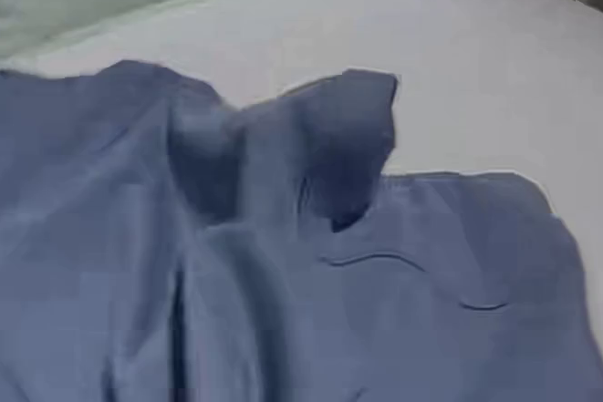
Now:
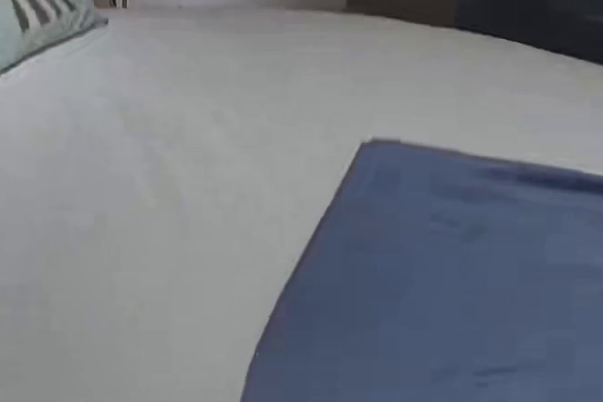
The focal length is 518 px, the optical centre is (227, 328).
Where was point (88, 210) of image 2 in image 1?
[478, 94]
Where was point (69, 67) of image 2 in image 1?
out of view
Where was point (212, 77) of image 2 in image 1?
[524, 27]
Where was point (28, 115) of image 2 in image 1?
out of view
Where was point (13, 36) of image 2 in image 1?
out of view
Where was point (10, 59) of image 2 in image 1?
out of view
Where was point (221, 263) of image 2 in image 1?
out of view
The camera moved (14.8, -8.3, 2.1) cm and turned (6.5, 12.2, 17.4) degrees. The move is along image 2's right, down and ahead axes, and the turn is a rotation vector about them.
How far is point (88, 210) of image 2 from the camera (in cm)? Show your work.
Same point in image 1: (478, 94)
Lens distortion: too large to triangulate
Depth by eye ≈ 33.9 cm
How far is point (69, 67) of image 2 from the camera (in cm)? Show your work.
Same point in image 1: out of view, so can't triangulate
Depth by eye ≈ 63.5 cm
